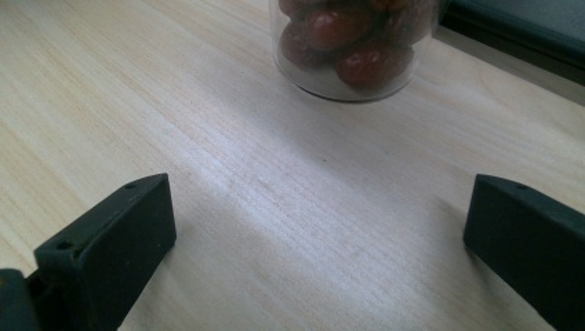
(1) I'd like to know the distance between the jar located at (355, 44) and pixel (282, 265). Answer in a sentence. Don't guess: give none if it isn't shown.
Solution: My estimate is 75 mm.
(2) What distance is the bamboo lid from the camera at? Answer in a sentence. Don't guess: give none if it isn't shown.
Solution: none
